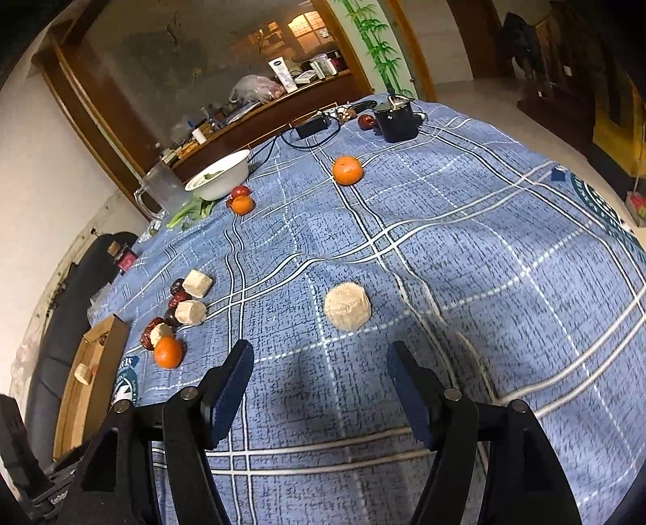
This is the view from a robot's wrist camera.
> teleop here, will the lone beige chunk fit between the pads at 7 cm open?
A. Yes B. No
A
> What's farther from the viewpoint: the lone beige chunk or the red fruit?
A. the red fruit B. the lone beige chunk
A
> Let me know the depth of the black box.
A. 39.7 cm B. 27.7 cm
B
